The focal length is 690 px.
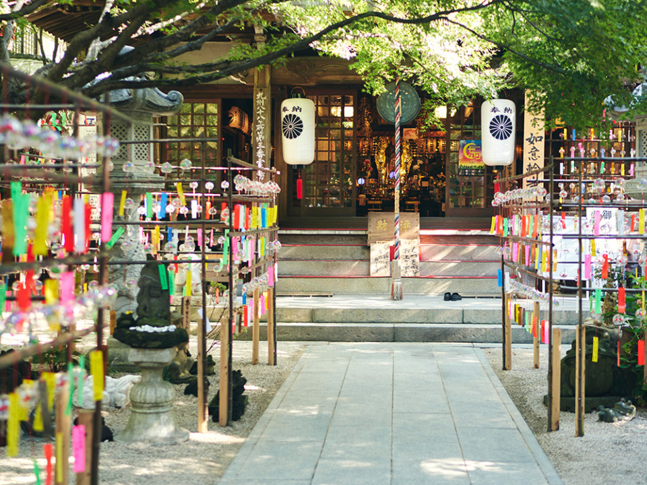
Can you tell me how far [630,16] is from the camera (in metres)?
6.01

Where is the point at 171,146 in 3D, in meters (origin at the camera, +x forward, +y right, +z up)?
(16.44, -3.49, 2.22)

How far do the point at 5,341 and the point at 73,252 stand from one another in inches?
240

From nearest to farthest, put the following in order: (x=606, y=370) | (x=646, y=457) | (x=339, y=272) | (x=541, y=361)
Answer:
1. (x=646, y=457)
2. (x=606, y=370)
3. (x=541, y=361)
4. (x=339, y=272)

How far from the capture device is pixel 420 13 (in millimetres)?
7087

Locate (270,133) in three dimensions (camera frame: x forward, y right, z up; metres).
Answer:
(14.99, -1.12, 2.32)

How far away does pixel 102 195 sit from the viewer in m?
3.91

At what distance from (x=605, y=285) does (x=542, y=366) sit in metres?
1.90

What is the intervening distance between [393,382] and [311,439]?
2.26 m

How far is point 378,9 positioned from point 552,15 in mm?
3297

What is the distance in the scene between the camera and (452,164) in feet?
51.4

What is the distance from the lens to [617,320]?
623 centimetres

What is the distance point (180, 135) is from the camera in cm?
1648

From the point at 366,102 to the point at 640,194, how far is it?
10477 mm

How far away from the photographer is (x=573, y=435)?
6.29 meters

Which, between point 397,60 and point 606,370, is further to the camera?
point 397,60

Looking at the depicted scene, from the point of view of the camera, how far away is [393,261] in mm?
12475

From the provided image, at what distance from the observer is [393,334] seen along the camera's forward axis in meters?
10.8

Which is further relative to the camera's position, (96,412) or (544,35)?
(544,35)

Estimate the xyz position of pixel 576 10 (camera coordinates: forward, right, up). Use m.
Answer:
(6.04, 2.26, 2.08)

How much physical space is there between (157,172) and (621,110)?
793 cm

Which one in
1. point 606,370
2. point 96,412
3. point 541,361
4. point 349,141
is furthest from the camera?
point 349,141

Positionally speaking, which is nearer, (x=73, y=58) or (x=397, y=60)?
(x=73, y=58)
